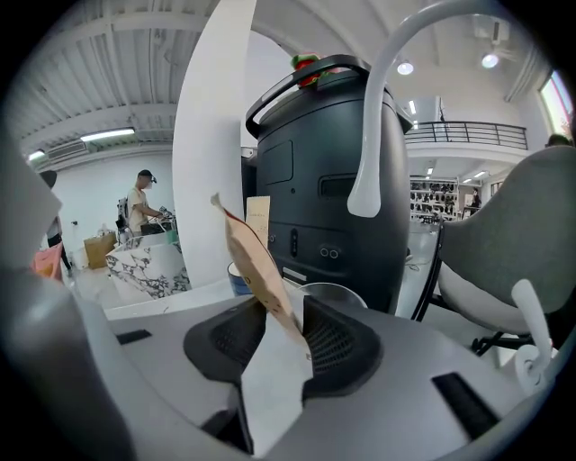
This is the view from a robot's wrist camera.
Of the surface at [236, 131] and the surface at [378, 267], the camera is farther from the surface at [236, 131].
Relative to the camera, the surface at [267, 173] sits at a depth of 18.0 inches.
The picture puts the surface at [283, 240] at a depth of 17.6 inches.
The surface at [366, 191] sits 4.2 inches from the camera.
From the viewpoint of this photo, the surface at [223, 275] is 19.3 inches away.
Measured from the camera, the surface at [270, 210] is 18.7 inches away.
